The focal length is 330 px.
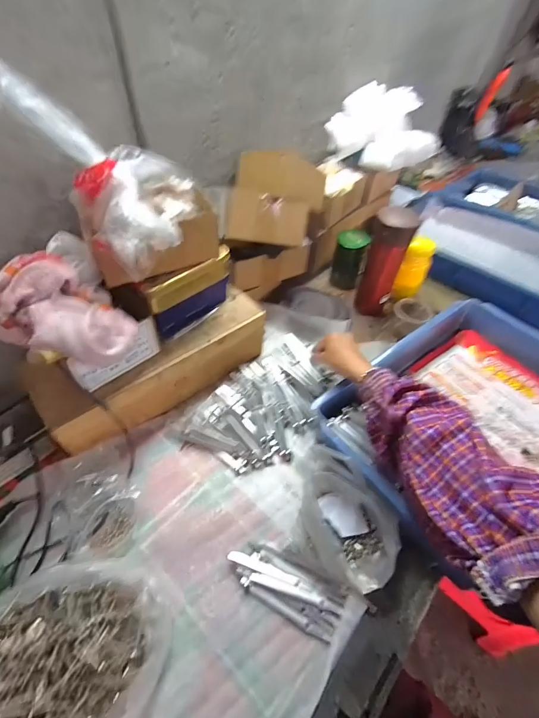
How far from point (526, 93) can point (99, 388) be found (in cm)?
192.6

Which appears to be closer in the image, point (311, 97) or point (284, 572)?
point (284, 572)

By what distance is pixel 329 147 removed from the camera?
2.497 ft

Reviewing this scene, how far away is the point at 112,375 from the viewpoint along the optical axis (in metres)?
0.439

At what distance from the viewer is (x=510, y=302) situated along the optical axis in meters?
0.686

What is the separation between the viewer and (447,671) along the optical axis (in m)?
0.823

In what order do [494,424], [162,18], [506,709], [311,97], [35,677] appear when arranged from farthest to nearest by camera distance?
[506,709] → [311,97] → [494,424] → [162,18] → [35,677]

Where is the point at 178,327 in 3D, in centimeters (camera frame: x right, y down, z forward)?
(-13.9, -4.8, 51.2)

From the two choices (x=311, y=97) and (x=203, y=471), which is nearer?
(x=203, y=471)

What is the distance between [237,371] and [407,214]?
40.9 cm

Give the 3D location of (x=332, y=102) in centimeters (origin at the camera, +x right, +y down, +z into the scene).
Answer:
(13.1, -53.0, 68.8)

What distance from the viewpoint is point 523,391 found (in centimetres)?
59.6

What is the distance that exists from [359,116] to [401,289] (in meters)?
0.379

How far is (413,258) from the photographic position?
2.154 ft

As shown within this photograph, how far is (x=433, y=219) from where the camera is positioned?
3.001 ft

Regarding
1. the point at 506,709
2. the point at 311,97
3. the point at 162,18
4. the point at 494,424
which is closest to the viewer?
the point at 162,18

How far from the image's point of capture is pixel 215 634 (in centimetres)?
36.9

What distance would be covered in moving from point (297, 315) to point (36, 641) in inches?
22.65

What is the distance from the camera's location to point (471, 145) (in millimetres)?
1270

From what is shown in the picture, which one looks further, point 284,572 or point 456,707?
point 456,707

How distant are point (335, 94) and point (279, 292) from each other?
416 millimetres

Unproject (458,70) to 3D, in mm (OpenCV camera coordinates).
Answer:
(576, -878, 1014)

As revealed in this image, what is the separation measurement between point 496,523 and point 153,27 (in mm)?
635
